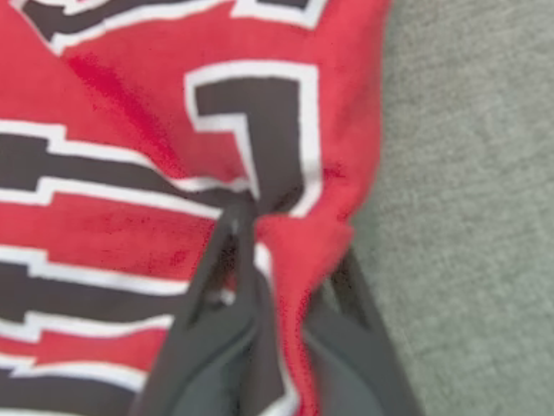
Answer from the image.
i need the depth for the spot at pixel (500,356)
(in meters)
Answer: 0.107m
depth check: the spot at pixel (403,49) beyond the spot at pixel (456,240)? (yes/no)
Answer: yes
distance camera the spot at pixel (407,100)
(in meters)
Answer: 0.130m
